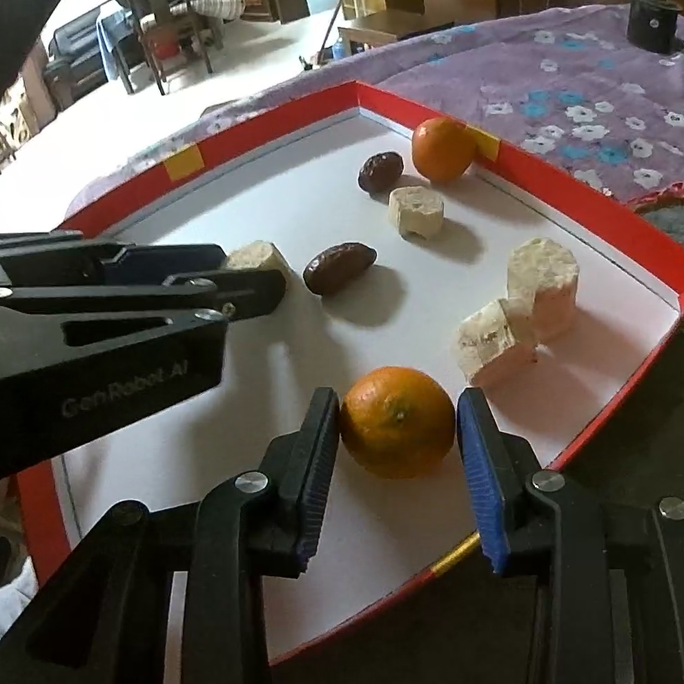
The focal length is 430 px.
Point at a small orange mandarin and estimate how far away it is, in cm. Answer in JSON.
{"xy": [398, 422], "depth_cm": 10.5}
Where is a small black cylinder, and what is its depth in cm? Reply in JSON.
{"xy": [653, 21], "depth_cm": 33.1}
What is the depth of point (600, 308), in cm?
16.0
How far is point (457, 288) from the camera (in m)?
0.17
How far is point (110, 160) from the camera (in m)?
1.91
